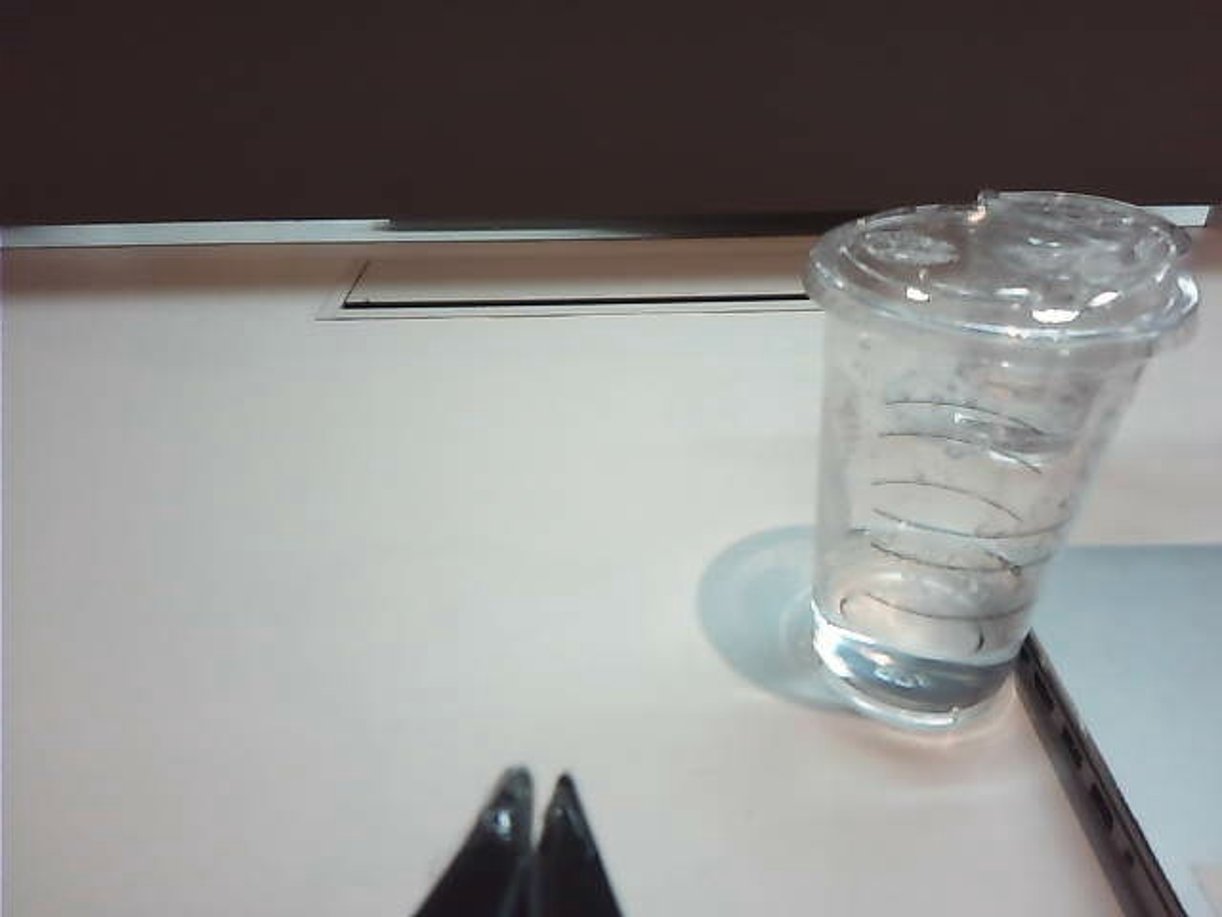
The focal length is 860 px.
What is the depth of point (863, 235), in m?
0.243
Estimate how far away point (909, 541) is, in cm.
24.5
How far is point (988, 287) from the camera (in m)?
0.215
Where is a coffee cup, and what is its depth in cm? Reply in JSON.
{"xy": [984, 442], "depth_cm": 22.2}
